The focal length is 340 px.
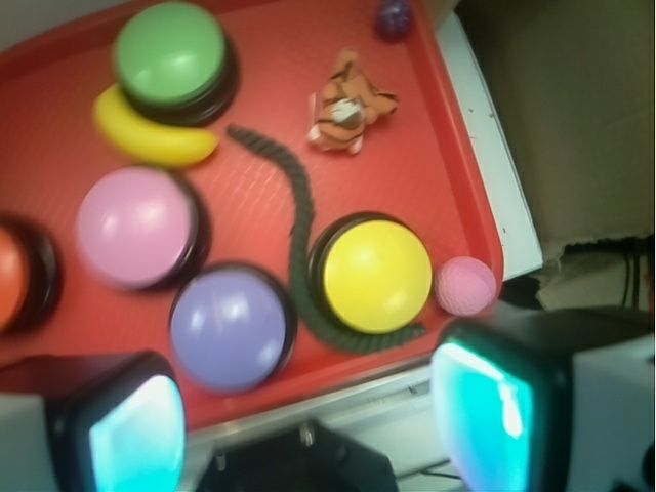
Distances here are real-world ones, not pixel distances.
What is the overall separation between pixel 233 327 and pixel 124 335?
87 mm

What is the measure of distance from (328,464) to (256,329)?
0.334ft

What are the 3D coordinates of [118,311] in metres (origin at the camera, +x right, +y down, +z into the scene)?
(-0.137, 0.043, 0.235)

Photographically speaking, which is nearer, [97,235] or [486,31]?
[97,235]

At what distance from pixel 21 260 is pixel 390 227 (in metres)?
0.245

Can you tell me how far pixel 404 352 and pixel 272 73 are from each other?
0.756 feet

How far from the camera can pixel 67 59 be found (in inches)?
9.45

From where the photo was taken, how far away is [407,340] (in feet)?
0.799

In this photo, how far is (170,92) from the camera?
8.49 inches

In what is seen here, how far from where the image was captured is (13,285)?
20.4cm

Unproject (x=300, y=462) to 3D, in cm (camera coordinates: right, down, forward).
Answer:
(-0.7, 13.9, 21.5)

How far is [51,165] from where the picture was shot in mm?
235

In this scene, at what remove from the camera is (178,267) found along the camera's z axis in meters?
0.218

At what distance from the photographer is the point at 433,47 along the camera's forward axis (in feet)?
0.810

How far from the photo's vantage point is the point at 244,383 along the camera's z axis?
0.712ft

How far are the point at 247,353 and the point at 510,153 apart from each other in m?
0.259

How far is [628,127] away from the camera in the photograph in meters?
0.183

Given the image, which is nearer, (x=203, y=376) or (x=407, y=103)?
(x=203, y=376)

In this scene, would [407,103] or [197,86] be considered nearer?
[197,86]

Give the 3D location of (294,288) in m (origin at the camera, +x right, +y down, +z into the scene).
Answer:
(-0.012, 0.027, 0.243)

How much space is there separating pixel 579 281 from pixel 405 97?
201mm
